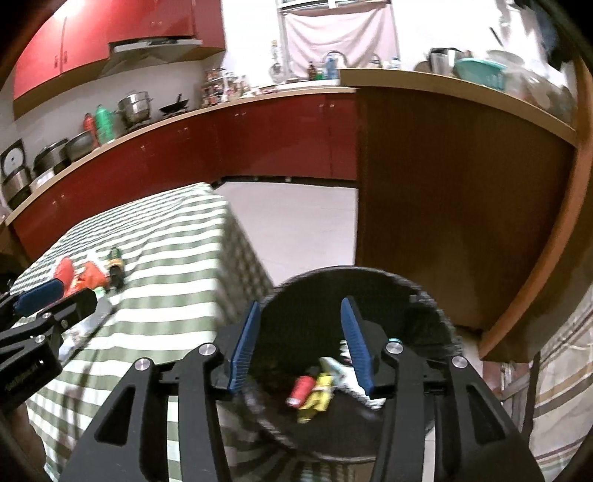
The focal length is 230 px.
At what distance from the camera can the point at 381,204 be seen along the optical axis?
0.508m

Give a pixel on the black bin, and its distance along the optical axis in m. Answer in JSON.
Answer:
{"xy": [437, 315], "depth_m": 0.211}

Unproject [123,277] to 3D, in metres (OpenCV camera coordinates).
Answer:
(-0.208, 0.033, 0.209)

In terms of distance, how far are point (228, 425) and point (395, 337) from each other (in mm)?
238

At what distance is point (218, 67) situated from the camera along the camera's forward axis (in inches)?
67.75

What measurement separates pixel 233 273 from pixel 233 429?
0.573ft

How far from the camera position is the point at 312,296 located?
0.283 meters

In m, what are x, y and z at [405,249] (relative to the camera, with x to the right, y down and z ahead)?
(0.278, -0.002, 0.553)

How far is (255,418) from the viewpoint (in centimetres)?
15.5

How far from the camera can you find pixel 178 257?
0.229 metres

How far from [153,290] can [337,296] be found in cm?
21.6

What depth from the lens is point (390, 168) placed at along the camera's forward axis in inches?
17.48

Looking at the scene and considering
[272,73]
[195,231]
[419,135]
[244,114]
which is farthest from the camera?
[272,73]

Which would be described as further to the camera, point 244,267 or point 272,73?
point 272,73

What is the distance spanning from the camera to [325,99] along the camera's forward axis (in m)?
1.303

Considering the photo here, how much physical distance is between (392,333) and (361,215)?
1.144 ft

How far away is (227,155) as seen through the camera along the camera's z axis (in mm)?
1869

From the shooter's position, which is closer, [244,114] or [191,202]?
[191,202]
